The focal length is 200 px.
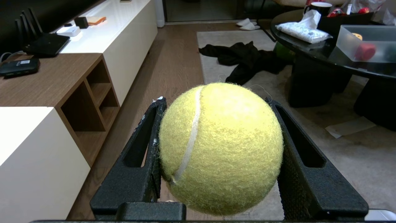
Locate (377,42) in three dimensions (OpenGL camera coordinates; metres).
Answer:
(0.597, 0.236, -0.658)

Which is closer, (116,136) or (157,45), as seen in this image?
(116,136)

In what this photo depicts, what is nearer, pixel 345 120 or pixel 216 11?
pixel 345 120

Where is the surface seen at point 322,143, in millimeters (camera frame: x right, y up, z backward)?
(604, -139, -956)

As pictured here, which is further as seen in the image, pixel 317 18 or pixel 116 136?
pixel 116 136

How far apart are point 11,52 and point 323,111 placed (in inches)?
60.11

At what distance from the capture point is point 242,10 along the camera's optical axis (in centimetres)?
252.2

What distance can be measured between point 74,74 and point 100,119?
211 millimetres

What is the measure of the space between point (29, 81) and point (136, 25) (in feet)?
2.504

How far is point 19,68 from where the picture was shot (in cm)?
69.6

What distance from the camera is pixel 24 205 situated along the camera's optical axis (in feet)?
1.582

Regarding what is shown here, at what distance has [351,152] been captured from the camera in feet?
3.003

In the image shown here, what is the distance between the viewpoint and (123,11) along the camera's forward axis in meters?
1.301

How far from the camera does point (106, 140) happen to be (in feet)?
3.357

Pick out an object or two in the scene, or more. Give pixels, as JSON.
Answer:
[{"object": "tennis ball", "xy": [220, 148]}]

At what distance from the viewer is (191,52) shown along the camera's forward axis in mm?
1794

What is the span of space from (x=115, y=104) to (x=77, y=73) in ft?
1.017

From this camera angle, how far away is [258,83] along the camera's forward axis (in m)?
1.371
